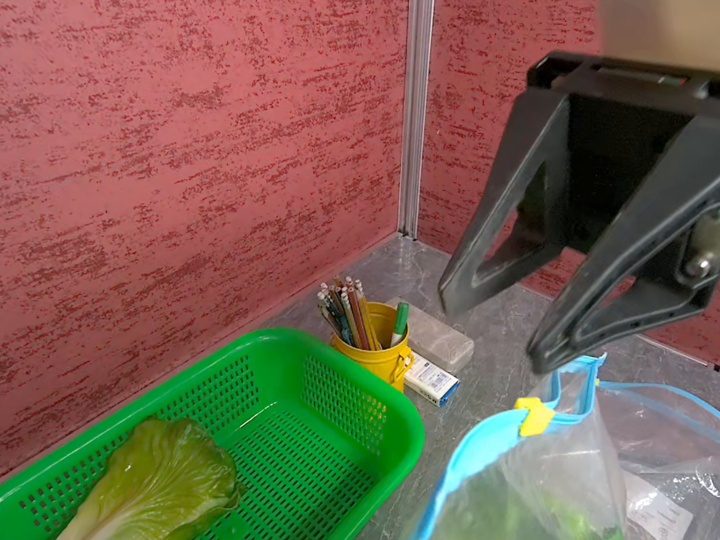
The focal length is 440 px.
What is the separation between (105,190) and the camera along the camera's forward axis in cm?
52.6

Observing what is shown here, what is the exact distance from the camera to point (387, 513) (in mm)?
470

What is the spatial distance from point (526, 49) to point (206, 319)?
2.161 ft

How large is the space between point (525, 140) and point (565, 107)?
0.02 meters

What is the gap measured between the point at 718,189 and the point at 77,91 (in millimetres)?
539

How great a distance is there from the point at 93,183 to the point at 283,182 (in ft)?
0.89

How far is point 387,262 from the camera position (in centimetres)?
89.3

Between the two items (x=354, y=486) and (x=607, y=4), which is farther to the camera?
(x=354, y=486)

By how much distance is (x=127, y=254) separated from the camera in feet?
1.86

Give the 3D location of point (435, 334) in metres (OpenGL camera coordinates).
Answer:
(0.116, -0.095, -0.662)

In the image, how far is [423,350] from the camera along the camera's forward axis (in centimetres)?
64.3

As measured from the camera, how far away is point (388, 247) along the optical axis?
0.94m

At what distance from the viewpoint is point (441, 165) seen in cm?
94.0

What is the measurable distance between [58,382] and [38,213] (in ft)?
0.64

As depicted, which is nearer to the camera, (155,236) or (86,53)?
(86,53)

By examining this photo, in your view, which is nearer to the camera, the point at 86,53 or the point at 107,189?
the point at 86,53

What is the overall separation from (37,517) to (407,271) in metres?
0.63

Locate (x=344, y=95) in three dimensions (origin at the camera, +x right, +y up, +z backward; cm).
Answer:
(-2.1, 26.5, -76.8)

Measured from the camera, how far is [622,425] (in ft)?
1.83

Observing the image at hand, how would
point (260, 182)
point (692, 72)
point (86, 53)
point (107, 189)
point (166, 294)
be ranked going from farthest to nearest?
point (260, 182)
point (166, 294)
point (107, 189)
point (86, 53)
point (692, 72)

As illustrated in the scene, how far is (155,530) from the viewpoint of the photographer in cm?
38.4

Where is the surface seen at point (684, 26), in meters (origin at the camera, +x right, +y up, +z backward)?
(0.103, 0.071, -0.139)

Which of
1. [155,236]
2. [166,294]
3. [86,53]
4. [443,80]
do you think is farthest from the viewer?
[443,80]
